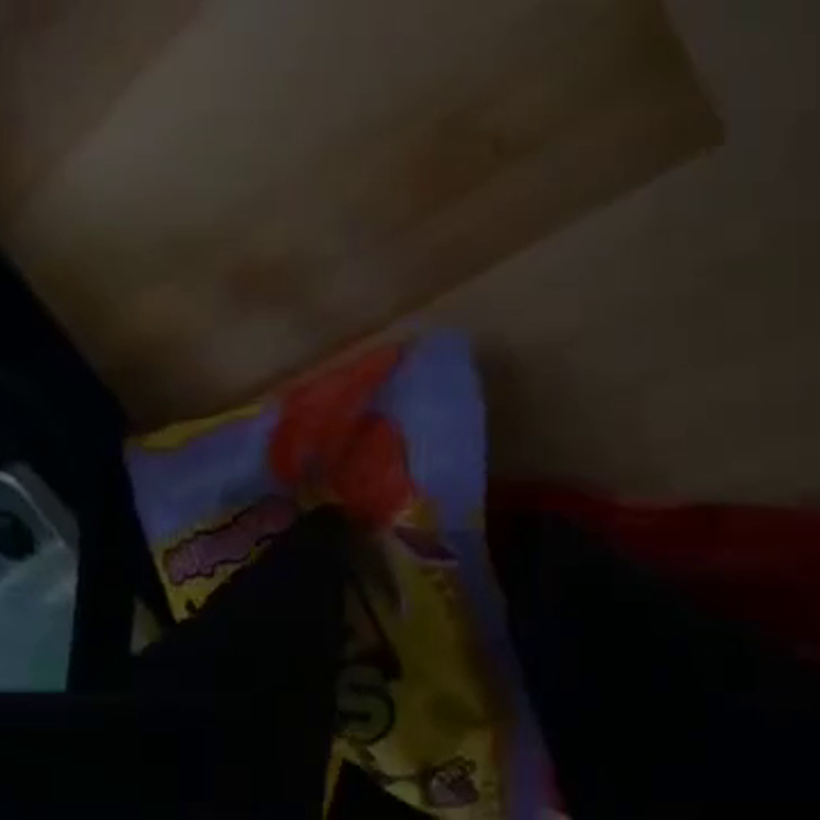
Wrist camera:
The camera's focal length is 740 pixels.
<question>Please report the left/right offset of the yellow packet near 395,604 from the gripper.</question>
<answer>0.6 centimeters left</answer>
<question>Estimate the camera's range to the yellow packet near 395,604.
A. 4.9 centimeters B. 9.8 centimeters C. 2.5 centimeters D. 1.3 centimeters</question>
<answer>B. 9.8 centimeters</answer>
